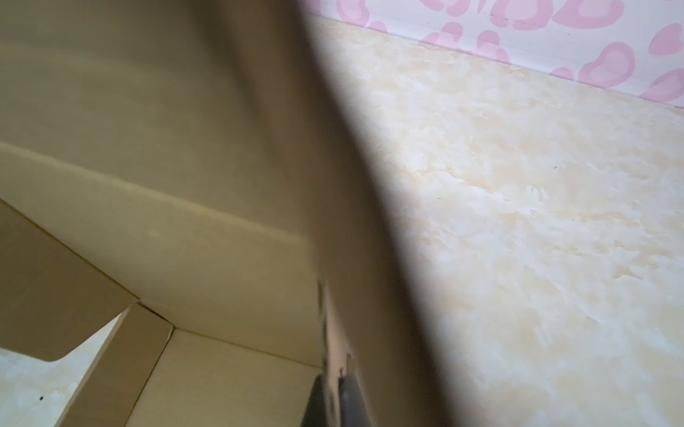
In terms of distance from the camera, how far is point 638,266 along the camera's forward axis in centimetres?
29.7

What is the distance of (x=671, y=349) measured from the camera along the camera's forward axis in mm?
260

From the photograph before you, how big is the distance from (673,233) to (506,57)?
29.6 centimetres

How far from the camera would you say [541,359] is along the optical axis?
9.83 inches

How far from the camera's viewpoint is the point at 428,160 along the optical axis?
355 mm

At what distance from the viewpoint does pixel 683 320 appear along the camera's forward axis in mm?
273

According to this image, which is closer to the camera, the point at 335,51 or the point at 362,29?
the point at 335,51

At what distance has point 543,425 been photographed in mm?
226

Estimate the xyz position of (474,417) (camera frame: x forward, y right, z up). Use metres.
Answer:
(0.226, 0.095, -0.137)

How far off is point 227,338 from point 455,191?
25.4 cm

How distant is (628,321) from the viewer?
0.886ft

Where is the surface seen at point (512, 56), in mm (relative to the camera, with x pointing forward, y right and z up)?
(478, 254, 218)

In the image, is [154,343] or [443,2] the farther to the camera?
[443,2]

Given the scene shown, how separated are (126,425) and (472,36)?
580mm

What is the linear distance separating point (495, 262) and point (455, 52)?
1.050ft

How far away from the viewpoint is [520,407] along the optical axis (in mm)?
231

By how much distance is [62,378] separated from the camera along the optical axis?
0.222m

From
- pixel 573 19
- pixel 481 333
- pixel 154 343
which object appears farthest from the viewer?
pixel 573 19

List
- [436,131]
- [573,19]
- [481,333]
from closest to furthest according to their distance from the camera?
[481,333], [436,131], [573,19]

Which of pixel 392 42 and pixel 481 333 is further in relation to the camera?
pixel 392 42

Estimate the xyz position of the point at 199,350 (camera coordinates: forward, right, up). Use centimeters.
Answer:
(21.8, -10.2, -9.1)

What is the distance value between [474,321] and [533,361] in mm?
48

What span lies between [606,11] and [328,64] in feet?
1.169
